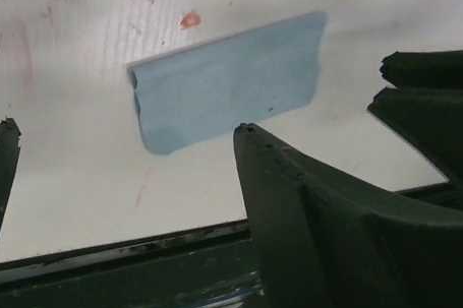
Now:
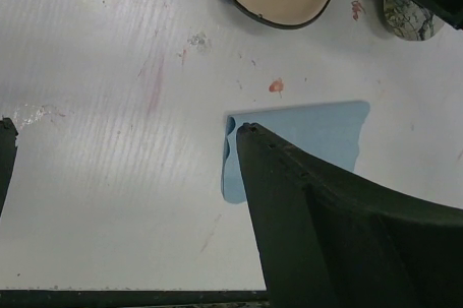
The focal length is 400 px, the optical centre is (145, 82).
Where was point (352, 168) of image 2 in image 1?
[313, 90]
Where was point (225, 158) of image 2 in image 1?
[138, 113]
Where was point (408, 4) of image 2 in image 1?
out of view
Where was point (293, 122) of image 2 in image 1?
[223, 56]
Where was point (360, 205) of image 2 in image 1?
on the gripper
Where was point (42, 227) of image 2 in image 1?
out of view
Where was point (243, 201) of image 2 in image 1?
[175, 149]
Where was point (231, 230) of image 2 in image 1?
[167, 178]
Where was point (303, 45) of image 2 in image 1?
out of view
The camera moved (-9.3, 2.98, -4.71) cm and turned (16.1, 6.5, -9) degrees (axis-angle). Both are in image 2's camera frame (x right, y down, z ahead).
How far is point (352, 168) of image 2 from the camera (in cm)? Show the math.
Same point in image 1: (313, 90)
Lens distortion: small
Corrected for the turn = (313, 90) rotated by (-16.1, -6.5, 9) degrees = (257, 227)
Shift in x = 257 - 352 = -95 px
Pixels from centre = 257 - 145 = 112 px
Depth = (focal length * move right - pixels from centre * move ahead) / shift = (400 * (-9.3) - 112 * (-4.71)) / (-95) = (-3720 - (-527.52)) / (-95) = -3192.48 / (-95) = 33.6 cm
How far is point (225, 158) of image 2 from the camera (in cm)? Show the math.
Same point in image 1: (138, 113)
Lens distortion: small
Corrected for the turn = (138, 113) rotated by (-16.1, -6.5, 9) degrees = (76, 227)
Shift in x = 76 - 225 = -149 px
Pixels from centre = 76 - 145 = -69 px
Depth = (focal length * move right - pixels from centre * move ahead) / shift = (400 * (-9.3) - (-69) * (-4.71)) / (-149) = (-3720 - 324.99) / (-149) = -4044.99 / (-149) = 27.1 cm
